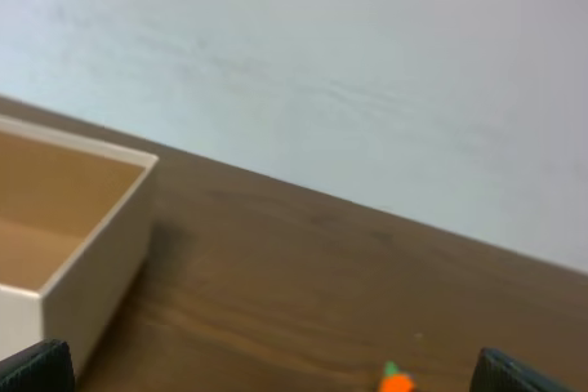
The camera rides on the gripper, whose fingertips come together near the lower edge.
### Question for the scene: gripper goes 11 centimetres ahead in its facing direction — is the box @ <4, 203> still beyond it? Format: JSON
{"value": true}

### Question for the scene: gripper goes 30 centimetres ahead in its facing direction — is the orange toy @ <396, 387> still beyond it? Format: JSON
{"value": false}

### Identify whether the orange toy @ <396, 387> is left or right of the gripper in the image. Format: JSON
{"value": "right"}

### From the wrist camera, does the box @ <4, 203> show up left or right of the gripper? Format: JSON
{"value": "left"}

